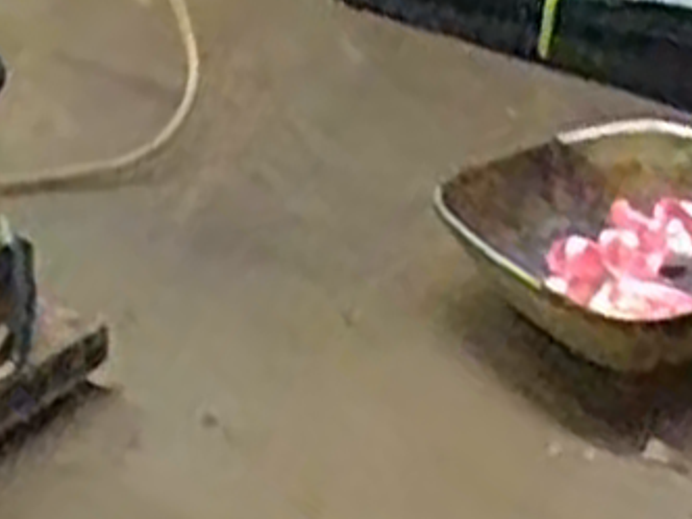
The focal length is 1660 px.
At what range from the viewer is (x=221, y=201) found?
0.694m

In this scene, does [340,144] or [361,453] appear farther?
[340,144]

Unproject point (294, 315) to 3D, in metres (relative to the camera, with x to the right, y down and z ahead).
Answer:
(-0.018, 0.020, 0.609)

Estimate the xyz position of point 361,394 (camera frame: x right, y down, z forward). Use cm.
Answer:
(0.6, 4.5, 56.0)

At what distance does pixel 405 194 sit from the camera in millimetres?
680

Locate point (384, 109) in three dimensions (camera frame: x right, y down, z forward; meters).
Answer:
(0.018, -0.068, 0.761)

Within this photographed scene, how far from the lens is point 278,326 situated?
604 millimetres

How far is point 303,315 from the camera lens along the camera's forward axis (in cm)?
60.7

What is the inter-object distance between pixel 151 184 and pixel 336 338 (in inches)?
5.93

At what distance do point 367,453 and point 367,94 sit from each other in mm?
282

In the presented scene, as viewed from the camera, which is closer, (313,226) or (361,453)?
(361,453)

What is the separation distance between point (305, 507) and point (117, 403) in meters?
0.087

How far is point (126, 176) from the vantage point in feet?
2.340

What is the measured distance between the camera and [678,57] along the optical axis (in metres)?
0.770

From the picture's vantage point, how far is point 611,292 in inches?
22.97

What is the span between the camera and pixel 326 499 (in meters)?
0.514

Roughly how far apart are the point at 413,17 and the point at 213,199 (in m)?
0.204

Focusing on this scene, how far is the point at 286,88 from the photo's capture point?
78.4 cm

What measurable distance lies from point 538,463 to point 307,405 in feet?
0.276

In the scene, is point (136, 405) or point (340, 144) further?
point (340, 144)

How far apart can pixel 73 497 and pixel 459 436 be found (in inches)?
4.71
